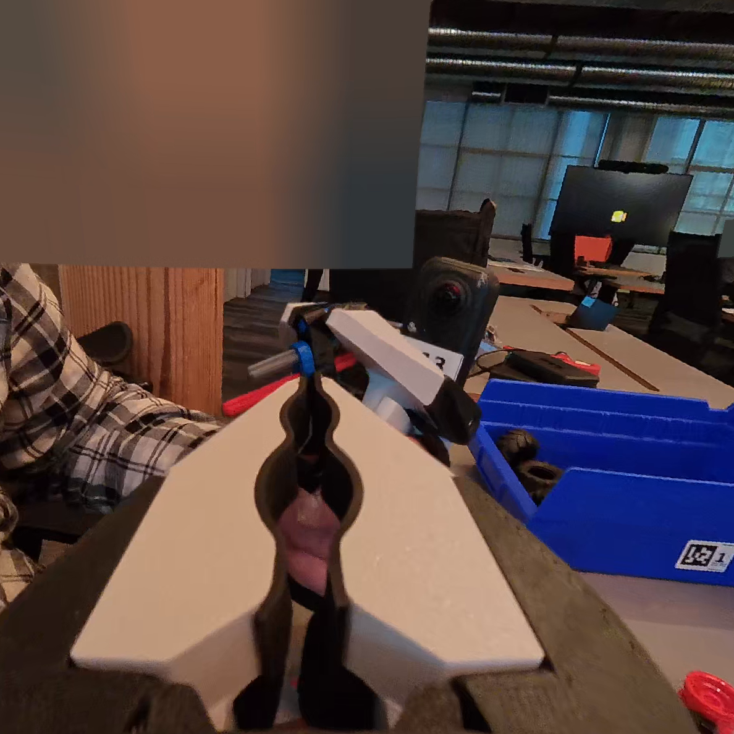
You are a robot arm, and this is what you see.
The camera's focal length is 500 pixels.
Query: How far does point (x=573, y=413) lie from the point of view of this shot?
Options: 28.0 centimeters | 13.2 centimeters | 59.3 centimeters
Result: 59.3 centimeters
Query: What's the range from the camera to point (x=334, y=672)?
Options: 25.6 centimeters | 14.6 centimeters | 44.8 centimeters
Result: 25.6 centimeters
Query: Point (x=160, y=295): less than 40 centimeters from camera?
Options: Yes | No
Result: No
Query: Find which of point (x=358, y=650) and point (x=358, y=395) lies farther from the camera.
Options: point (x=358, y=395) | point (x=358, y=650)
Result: point (x=358, y=395)
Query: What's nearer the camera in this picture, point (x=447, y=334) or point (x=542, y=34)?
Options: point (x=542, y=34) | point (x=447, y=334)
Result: point (x=447, y=334)
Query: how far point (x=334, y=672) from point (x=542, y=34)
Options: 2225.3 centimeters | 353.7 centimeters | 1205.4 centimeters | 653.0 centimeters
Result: 653.0 centimeters
